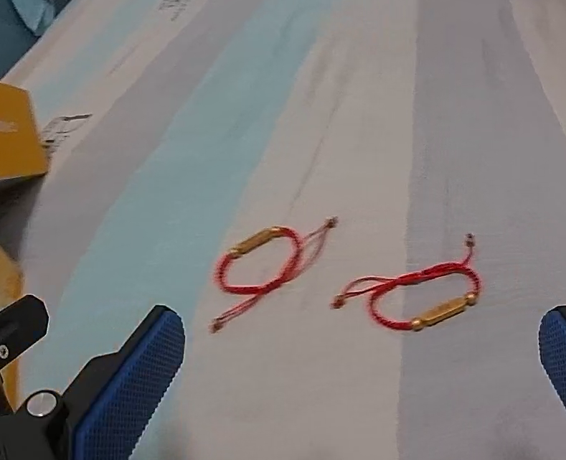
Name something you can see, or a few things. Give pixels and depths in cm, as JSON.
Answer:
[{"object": "bed", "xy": [354, 80], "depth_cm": 49.2}]

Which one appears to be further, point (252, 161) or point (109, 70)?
point (109, 70)

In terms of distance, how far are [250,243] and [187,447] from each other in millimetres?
162

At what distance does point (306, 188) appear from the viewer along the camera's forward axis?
382mm

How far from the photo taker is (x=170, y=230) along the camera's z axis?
0.394m

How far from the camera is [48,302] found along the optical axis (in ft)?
1.228

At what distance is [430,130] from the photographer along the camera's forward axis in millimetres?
397

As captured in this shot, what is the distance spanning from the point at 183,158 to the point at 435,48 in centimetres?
33.8

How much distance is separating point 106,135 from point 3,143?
15.5cm

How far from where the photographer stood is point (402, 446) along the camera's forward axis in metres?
0.224

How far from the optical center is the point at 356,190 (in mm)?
364

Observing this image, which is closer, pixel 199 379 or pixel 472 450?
pixel 472 450

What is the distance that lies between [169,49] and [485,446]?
2.408 ft

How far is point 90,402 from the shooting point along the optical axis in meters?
0.079

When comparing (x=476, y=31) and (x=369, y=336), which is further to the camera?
(x=476, y=31)

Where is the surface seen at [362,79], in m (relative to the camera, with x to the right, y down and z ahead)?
(0.090, -0.176, 0.489)

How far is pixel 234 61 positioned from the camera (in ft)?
1.974

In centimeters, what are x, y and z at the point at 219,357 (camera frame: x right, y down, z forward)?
(-4.5, 8.7, 29.3)
